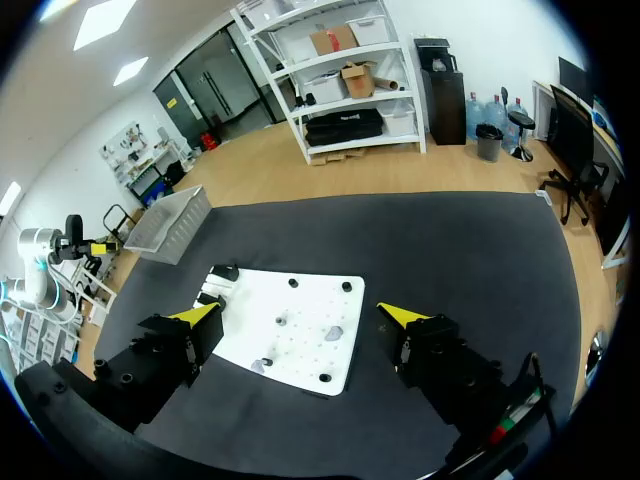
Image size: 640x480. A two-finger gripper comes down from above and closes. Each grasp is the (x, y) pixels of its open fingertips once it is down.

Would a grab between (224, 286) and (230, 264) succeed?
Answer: Yes

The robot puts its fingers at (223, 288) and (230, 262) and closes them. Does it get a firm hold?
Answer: Yes

